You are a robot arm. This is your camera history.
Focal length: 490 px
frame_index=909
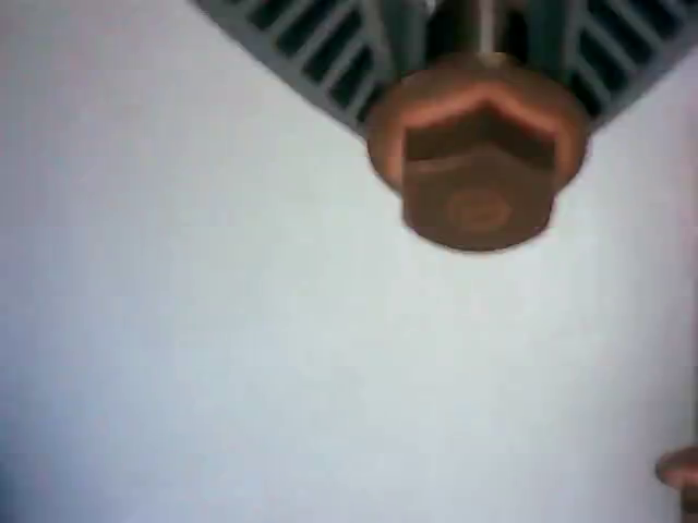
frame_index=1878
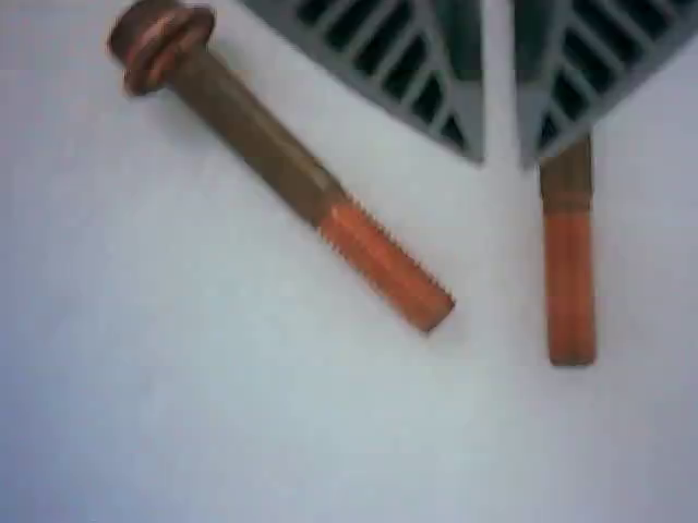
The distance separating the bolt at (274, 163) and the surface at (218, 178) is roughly 41 millimeters.
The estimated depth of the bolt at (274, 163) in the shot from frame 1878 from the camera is 187 millimeters.
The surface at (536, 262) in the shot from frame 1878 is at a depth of 205 millimeters.
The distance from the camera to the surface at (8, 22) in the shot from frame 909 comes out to 169 millimeters.
